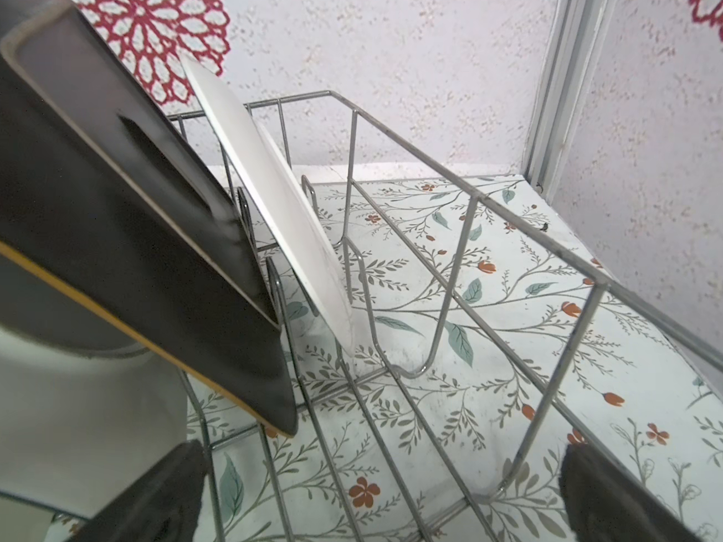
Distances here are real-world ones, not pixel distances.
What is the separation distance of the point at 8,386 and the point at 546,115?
509 millimetres

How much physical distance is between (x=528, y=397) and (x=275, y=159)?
0.201 m

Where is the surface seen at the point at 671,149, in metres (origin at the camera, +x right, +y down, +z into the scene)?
(0.275, -0.101, 0.307)

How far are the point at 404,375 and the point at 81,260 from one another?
0.590 ft

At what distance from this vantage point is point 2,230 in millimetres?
89

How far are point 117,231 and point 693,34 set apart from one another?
41.5cm

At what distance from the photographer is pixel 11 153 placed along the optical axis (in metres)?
0.095

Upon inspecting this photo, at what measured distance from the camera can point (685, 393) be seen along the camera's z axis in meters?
0.230

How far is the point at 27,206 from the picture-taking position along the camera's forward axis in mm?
95

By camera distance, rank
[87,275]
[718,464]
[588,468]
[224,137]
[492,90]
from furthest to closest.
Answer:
[492,90]
[718,464]
[224,137]
[87,275]
[588,468]

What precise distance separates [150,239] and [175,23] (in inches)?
14.54

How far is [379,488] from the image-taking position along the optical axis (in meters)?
0.199

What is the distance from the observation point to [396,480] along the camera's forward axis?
0.200 metres

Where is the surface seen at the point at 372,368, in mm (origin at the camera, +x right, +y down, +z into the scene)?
(8, 61, 253)

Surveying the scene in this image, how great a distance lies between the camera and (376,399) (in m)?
0.236

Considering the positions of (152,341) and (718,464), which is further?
(718,464)

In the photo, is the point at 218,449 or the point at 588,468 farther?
the point at 218,449

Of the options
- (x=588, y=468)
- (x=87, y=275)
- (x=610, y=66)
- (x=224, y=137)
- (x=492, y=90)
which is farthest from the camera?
(x=492, y=90)

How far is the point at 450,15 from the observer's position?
39.7 cm

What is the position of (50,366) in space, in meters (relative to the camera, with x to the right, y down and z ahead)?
(-0.100, 0.029, 0.129)

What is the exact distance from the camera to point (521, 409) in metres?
0.227

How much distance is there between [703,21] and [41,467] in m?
0.460
